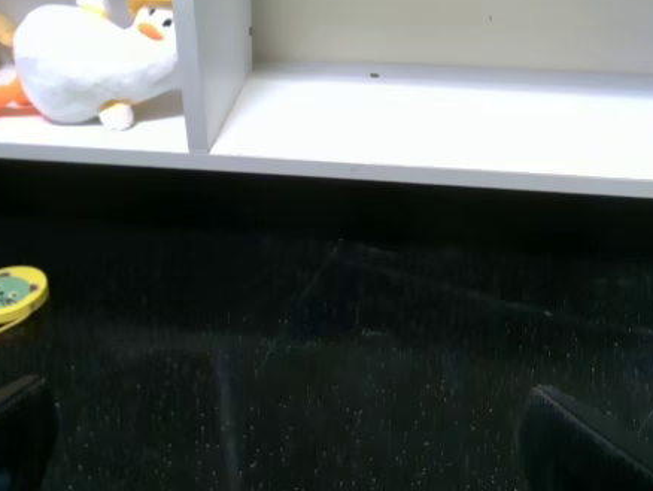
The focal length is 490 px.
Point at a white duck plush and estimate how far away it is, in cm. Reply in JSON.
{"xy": [97, 67], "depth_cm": 30.8}
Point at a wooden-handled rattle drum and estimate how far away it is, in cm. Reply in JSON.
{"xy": [3, 296], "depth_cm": 31.6}
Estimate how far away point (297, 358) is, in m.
0.293
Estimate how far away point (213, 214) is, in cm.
41.3
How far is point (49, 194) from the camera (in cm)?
43.4
